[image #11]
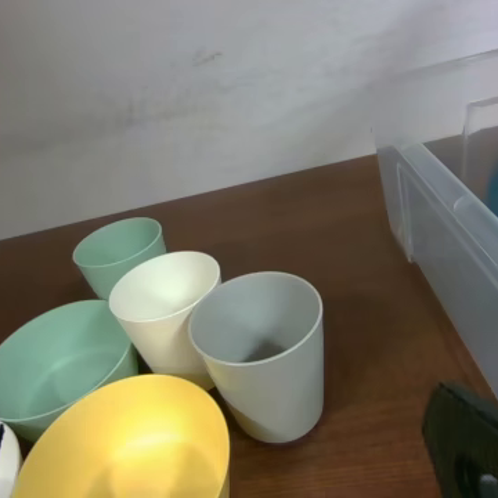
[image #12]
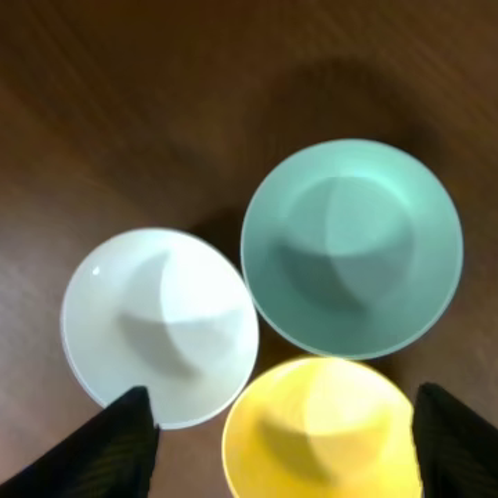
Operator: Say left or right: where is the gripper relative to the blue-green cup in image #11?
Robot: Right.
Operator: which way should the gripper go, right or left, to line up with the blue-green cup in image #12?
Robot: Right.
